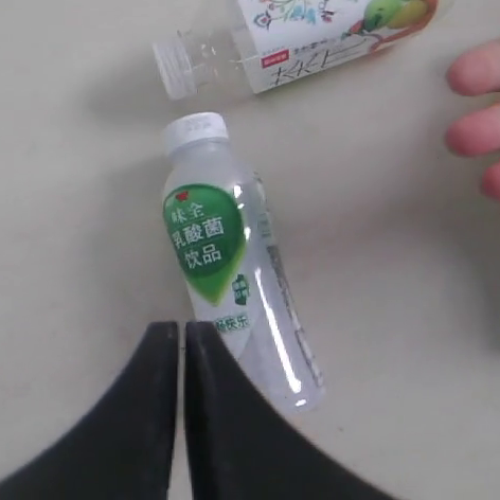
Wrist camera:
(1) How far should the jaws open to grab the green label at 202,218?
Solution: approximately 4.1 centimetres
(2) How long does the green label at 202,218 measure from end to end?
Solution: approximately 5.9 centimetres
